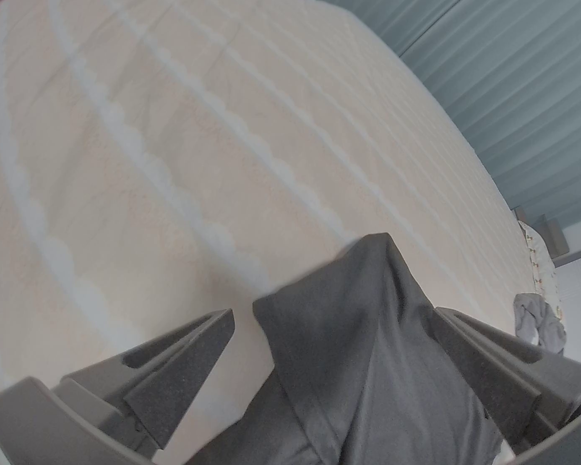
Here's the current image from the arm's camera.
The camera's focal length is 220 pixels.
Is the gap between the camera and the surface at (x=383, y=282) smaller than 12 centimeters? Return a boolean.
false
Is the gap between the camera and the surface at (x=411, y=132) smaller than 60 centimeters? Return a boolean.
true
Is the gap between the camera and the surface at (x=312, y=155) smaller than 44 centimeters? Return a boolean.
true
Is the gap between the camera and the surface at (x=240, y=372) smaller than 5 centimeters? Return a boolean.
false
Is the gap between the camera and the surface at (x=353, y=124) smaller than 20 centimeters? Return a boolean.
false
Is the gap between the camera and the surface at (x=463, y=271) smaller than 11 centimeters? Return a boolean.
false
